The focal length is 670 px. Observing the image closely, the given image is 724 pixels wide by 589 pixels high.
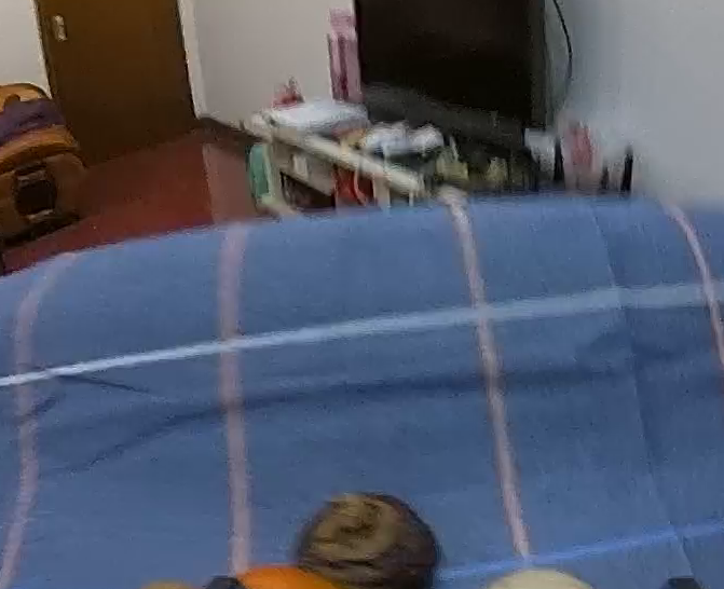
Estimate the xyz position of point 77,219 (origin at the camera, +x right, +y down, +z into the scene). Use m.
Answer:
(-1.407, -0.413, 3.057)

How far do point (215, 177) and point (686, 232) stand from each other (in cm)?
331.1

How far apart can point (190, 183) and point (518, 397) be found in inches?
130.08

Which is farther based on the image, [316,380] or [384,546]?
[316,380]

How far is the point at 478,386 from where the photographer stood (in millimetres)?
219

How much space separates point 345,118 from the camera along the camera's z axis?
1.99 metres

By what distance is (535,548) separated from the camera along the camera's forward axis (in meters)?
0.18

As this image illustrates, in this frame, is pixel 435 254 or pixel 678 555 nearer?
pixel 678 555

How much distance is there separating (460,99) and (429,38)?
0.636 ft

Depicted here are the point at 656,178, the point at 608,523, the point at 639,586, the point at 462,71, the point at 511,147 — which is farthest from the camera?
the point at 462,71

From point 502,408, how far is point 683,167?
126.7cm

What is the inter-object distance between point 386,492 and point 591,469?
69 mm

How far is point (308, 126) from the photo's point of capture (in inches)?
78.05

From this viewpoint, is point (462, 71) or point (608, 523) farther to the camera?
point (462, 71)

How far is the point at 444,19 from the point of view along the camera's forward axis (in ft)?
5.22

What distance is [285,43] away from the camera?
284.0cm

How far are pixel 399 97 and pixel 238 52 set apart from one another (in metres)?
1.85

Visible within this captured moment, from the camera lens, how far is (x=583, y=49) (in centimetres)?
141.8

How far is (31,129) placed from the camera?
2.97 m

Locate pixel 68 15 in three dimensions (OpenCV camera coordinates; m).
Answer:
(-1.815, -1.765, 3.530)

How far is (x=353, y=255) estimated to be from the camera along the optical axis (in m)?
0.25

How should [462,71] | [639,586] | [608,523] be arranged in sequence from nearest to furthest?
[639,586] → [608,523] → [462,71]

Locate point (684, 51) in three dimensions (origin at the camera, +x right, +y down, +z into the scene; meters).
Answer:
(0.632, -0.529, 1.182)
